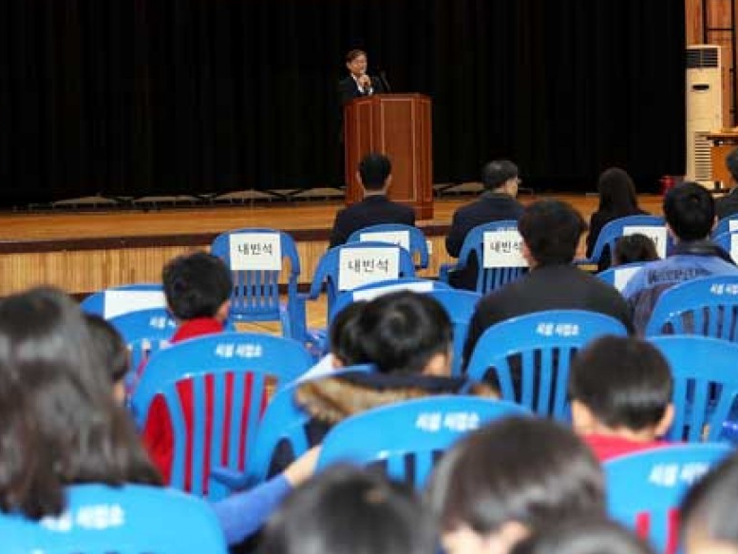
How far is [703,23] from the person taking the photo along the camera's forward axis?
64.3 ft

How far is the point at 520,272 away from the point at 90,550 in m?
5.71

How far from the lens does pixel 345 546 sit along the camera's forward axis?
1829 mm

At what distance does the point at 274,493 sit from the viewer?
10.8ft

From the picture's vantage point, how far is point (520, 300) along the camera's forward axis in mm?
5254

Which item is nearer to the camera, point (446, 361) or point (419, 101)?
point (446, 361)

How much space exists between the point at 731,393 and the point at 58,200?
14.1 meters

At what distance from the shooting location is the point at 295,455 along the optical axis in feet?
12.2

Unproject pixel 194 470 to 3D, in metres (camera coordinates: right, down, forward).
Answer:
(-0.44, 0.49, 4.69)

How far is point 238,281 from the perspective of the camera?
27.4 ft

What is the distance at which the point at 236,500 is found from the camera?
334cm

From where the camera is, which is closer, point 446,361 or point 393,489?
point 393,489

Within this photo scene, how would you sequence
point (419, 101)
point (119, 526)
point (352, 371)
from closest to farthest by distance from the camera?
point (119, 526) < point (352, 371) < point (419, 101)

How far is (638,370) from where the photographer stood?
10.6ft

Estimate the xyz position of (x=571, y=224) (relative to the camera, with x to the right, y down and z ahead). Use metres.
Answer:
(0.62, -0.16, 5.61)

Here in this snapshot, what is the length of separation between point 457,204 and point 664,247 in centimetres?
902

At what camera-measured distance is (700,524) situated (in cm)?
168

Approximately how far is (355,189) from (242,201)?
179 inches

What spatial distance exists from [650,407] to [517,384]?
1.79 m

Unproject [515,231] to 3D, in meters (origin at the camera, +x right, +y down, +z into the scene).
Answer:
(0.64, -0.20, 8.01)

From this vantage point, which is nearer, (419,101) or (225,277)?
(225,277)

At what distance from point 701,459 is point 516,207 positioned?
583 cm

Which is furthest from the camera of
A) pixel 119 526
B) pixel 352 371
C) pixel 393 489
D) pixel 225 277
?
pixel 225 277
